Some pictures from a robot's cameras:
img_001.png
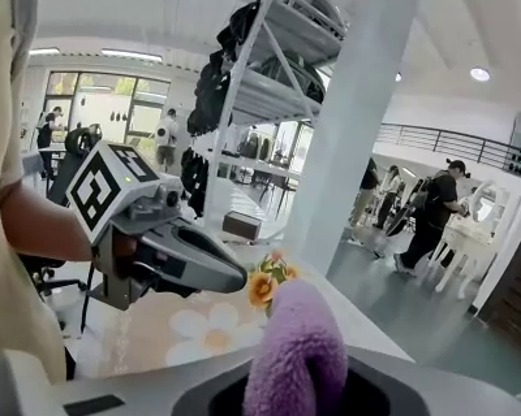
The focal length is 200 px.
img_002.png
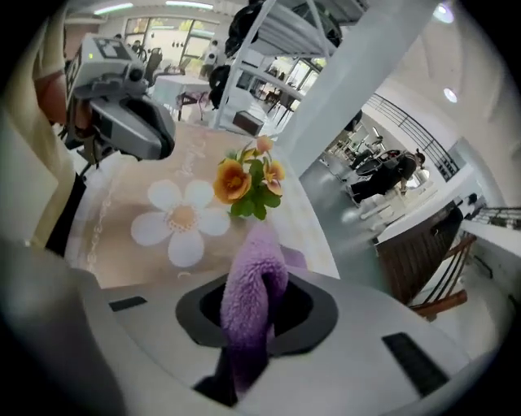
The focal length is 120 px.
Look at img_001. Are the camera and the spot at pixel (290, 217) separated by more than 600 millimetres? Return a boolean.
true
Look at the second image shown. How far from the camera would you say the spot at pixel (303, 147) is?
720 millimetres
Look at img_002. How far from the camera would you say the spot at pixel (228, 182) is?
151 millimetres
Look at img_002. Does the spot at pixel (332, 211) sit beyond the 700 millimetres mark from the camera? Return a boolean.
true
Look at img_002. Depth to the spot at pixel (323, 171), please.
2083 millimetres
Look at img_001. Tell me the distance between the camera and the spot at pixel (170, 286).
227 millimetres
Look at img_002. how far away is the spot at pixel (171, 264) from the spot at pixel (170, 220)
76 millimetres
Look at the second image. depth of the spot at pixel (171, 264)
153 millimetres
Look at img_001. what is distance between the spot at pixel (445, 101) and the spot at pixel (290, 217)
6534 millimetres
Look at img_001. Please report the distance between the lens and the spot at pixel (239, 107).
1640 millimetres
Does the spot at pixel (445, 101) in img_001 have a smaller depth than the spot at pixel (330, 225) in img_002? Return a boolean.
false
